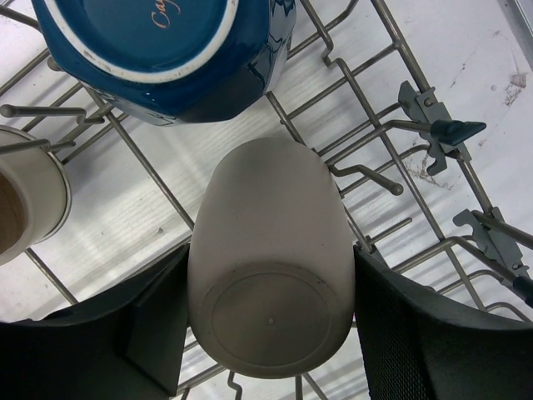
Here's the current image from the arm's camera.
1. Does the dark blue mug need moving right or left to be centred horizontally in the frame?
right
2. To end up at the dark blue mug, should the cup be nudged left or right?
left
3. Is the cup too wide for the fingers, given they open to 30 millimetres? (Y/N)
Y
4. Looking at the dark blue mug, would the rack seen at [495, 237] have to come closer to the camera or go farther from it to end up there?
closer
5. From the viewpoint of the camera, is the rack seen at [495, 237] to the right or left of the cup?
right
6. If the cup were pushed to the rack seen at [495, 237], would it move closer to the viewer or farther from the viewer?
farther
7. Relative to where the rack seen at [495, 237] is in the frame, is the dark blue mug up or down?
up
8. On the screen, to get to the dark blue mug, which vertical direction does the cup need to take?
up
